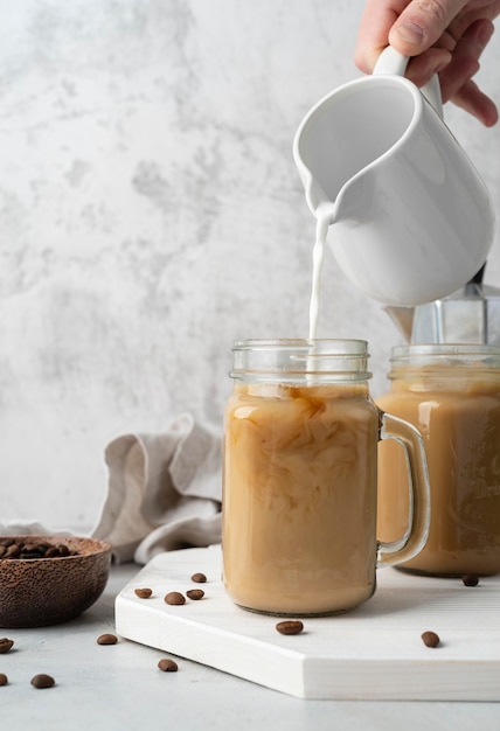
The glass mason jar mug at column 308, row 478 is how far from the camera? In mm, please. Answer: approximately 655 millimetres
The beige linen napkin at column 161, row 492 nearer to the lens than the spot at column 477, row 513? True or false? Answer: false
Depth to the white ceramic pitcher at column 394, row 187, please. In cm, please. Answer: approximately 66.7 centimetres
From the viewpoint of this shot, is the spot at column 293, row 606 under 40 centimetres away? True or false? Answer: false
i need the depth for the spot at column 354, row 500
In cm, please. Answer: approximately 66.3 centimetres
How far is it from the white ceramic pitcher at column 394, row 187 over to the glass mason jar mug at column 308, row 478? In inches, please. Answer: approximately 5.4 inches
